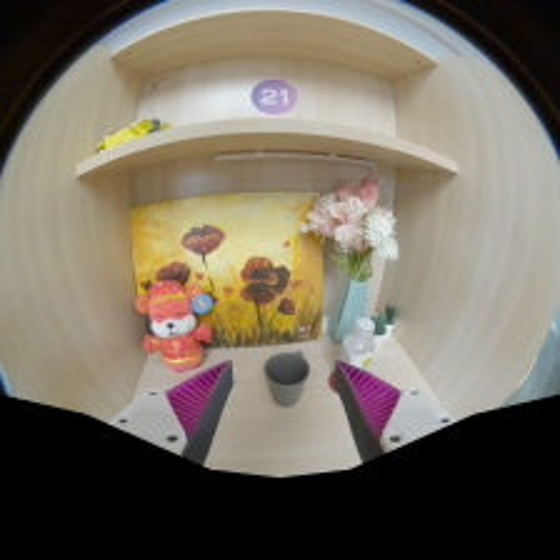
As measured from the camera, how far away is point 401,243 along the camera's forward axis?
0.56m

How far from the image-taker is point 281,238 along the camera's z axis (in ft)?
1.71

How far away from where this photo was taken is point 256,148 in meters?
0.41

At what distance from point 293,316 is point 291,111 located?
0.54 meters

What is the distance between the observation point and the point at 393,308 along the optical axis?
576mm

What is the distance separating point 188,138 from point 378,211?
390mm

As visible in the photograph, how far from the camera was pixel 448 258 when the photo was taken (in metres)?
0.38

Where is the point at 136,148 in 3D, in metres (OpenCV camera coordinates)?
(-0.215, -0.194, 0.224)

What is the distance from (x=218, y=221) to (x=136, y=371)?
0.45 meters

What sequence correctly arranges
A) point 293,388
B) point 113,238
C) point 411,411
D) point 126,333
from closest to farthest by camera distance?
1. point 411,411
2. point 293,388
3. point 113,238
4. point 126,333

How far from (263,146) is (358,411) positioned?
0.46 metres

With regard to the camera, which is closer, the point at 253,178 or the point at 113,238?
the point at 113,238

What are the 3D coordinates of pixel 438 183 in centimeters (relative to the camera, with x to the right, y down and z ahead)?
(36.6, -22.1, 36.7)

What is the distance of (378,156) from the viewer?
1.251 ft

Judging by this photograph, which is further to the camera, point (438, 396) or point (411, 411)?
point (438, 396)

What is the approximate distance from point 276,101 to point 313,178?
238 millimetres

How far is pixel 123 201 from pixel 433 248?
30.43 inches

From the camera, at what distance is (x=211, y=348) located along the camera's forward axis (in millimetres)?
578

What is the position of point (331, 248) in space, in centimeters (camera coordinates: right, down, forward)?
(14.0, -8.4, 59.0)

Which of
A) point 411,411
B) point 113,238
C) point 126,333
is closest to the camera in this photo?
point 411,411

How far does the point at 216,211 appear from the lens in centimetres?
48.9

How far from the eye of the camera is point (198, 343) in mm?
503

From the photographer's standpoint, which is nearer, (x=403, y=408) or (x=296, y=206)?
(x=403, y=408)
